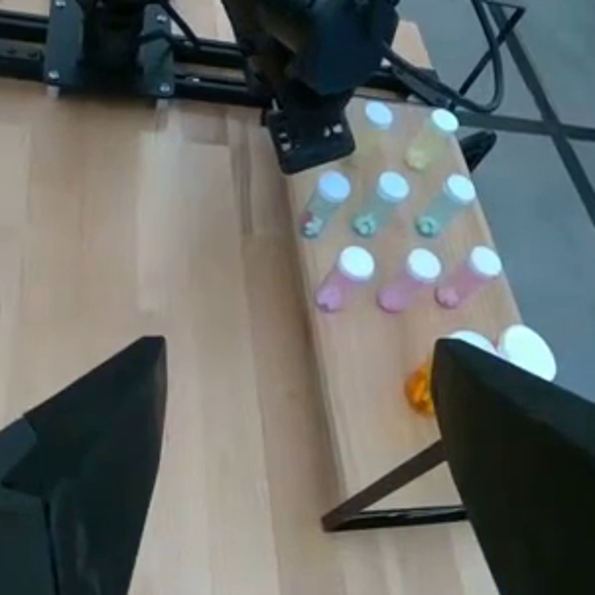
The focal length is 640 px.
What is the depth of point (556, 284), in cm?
186.3
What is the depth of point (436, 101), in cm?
74.2
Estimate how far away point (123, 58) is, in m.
0.617
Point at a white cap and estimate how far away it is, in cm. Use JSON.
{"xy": [517, 345], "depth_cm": 45.5}
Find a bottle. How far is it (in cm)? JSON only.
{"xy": [389, 196], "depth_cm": 51.8}
